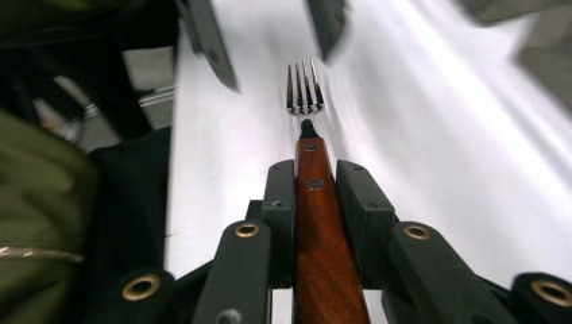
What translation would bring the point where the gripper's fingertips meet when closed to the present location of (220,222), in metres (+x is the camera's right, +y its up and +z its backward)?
(-0.049, -0.031, -0.070)

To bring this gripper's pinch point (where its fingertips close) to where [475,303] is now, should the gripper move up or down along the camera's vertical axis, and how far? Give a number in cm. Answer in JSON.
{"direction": "down", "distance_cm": 1.7}

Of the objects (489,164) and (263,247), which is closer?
(263,247)

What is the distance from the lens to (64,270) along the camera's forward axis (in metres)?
0.207

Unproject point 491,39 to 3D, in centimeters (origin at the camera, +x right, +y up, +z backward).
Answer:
(15.9, 9.4, -22.5)

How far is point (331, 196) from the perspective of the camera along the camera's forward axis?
90 mm

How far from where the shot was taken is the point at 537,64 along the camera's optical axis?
0.186 metres

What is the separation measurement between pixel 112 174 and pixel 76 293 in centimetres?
10.2

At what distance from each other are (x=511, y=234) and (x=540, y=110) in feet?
0.297

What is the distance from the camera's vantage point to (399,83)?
0.716 ft

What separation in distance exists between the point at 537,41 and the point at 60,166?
0.347m

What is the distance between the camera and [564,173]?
6.26 inches

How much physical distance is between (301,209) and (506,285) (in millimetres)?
119

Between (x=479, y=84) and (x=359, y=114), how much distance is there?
0.281 ft

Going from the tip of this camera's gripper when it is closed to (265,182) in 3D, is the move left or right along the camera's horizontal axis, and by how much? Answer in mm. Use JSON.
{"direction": "left", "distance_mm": 22}

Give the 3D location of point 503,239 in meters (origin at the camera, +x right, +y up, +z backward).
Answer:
(0.110, -0.039, -0.147)

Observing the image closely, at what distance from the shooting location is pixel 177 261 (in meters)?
0.172

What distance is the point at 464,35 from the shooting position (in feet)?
0.763

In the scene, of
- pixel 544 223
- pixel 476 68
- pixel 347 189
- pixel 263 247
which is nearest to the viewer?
pixel 263 247

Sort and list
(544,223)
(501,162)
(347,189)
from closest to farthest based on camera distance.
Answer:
(347,189)
(544,223)
(501,162)

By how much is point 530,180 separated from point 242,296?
18.1cm

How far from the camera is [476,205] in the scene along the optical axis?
0.158 meters

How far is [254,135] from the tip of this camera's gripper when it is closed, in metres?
0.112

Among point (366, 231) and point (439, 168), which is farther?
point (439, 168)

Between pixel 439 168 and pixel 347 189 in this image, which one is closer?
pixel 347 189

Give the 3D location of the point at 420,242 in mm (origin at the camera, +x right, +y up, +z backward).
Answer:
(29, -18, -64)

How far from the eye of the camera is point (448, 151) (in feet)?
0.588
